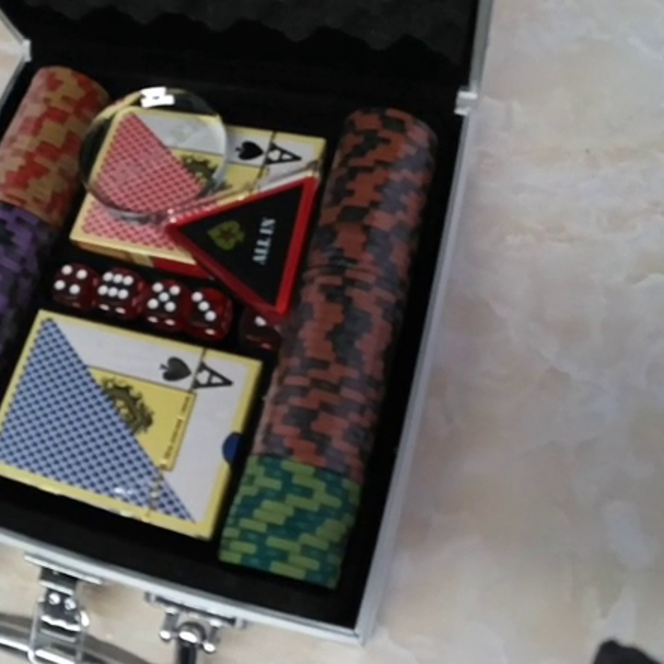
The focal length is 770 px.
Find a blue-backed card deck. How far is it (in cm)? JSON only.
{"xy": [121, 422], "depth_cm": 26.8}
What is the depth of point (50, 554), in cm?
24.5
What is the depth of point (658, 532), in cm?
24.8
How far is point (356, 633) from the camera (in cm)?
22.3
